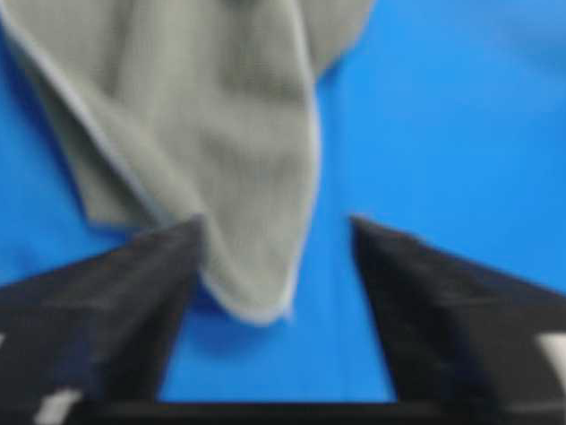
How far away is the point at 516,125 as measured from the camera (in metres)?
0.383

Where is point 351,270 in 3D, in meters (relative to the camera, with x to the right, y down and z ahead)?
(0.037, 0.031, 0.309)

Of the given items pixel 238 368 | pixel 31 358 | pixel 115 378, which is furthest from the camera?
pixel 238 368

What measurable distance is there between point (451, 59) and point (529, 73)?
0.061 metres

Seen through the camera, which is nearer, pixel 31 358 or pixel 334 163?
pixel 31 358

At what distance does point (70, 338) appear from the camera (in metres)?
0.089

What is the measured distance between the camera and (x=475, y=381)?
0.290 ft

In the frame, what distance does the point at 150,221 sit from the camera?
0.925 ft

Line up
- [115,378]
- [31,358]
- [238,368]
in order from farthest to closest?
[238,368], [115,378], [31,358]

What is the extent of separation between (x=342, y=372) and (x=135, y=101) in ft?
0.586

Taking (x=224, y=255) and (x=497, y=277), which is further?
(x=224, y=255)

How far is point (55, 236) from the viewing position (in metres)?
0.270

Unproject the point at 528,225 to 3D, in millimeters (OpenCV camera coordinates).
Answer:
(152, 8, 353)

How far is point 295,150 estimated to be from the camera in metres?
0.313

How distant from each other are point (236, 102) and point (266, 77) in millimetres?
24

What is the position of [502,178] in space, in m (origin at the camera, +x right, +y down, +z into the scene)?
(0.139, -0.021, 0.362)

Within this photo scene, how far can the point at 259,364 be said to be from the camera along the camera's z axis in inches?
10.96

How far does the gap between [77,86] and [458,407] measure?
25.6cm

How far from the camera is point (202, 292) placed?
0.284 m

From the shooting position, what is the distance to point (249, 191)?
30.0 centimetres

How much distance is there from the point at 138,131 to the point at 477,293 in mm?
230

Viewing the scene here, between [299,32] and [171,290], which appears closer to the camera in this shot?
[171,290]
